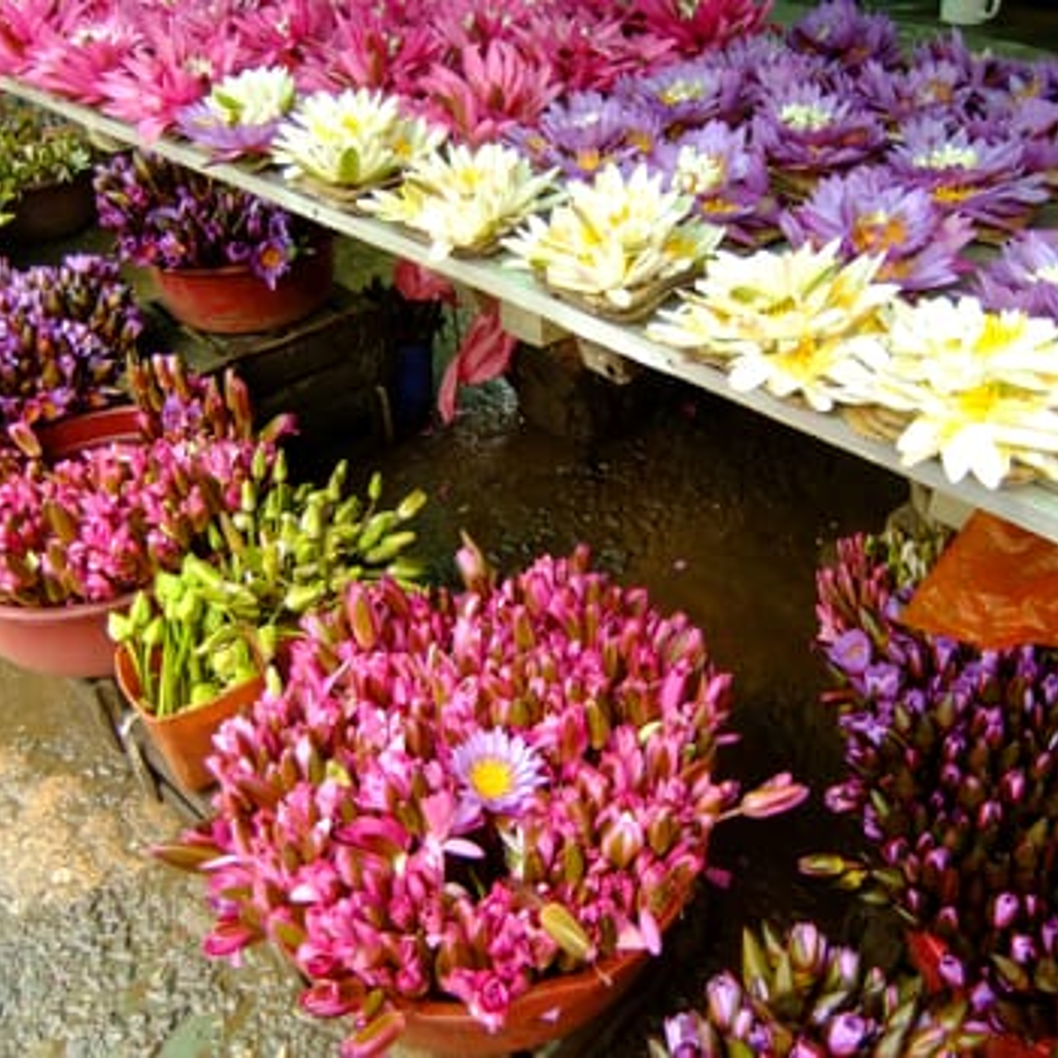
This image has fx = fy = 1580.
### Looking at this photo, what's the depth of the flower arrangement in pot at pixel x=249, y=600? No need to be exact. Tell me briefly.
Roughly 6 ft.

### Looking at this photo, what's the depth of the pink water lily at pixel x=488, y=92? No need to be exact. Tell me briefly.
Roughly 6 ft.

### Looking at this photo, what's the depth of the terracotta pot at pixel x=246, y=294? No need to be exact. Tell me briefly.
Roughly 7 ft.

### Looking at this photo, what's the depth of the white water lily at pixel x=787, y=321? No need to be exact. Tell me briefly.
Roughly 4 ft.

